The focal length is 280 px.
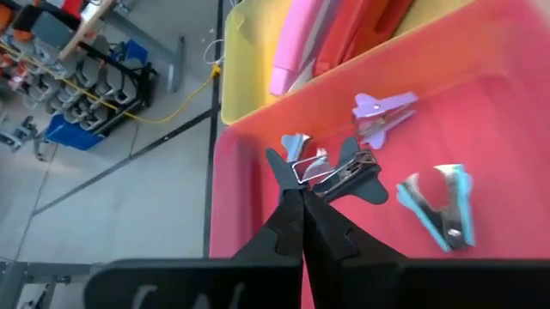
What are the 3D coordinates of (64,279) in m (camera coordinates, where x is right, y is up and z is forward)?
(-1.583, -0.906, 2.042)

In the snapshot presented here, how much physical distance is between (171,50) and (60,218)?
2174 mm

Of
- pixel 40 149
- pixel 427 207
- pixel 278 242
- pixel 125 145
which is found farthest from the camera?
pixel 40 149

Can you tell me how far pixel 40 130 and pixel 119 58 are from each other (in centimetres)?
187.9

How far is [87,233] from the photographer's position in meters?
2.49

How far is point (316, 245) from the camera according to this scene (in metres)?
0.08

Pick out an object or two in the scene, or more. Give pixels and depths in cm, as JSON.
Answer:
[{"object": "staple remover", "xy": [344, 170], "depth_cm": 13.1}]

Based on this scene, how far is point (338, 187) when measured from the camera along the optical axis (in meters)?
0.13

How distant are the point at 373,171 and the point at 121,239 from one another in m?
2.43

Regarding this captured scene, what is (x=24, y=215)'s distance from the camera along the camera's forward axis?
3.69 m

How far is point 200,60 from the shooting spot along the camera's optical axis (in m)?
2.42

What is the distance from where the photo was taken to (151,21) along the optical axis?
355.9cm

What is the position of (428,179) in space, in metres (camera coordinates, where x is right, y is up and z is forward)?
(0.116, -0.017, 0.213)

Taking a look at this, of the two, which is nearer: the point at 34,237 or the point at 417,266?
the point at 417,266

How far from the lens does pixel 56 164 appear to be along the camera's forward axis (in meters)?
3.70

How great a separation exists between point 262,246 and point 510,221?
190 mm

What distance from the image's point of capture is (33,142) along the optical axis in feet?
13.92

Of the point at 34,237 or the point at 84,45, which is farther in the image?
the point at 34,237
